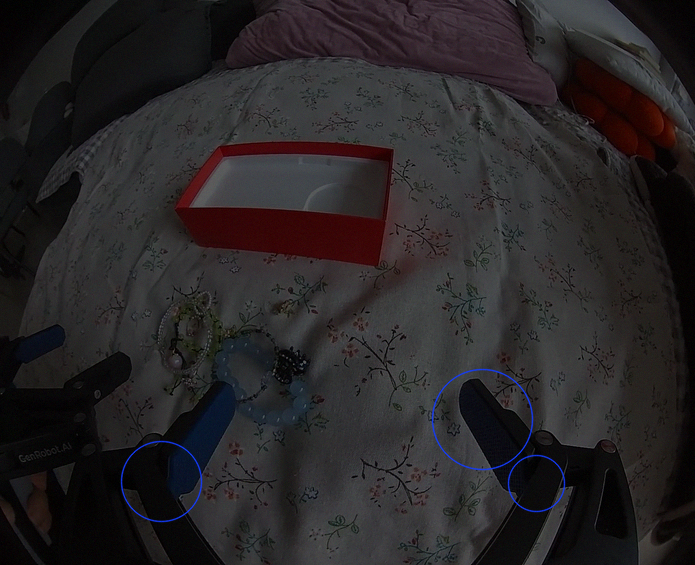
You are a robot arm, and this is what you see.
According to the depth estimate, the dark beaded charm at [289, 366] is 18.1 centimetres from the camera.
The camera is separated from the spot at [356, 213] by 20.1 centimetres.
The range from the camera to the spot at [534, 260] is 22.1 centimetres.
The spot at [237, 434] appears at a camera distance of 16.5 centimetres.
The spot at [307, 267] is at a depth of 22.1 centimetres.
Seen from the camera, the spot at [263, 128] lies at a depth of 29.8 centimetres.
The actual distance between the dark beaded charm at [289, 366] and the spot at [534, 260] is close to 24.7 centimetres.
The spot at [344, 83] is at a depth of 31.2 centimetres.
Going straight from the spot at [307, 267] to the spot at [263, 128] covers 24.2 centimetres.
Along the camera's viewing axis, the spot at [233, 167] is 22.6 centimetres out.
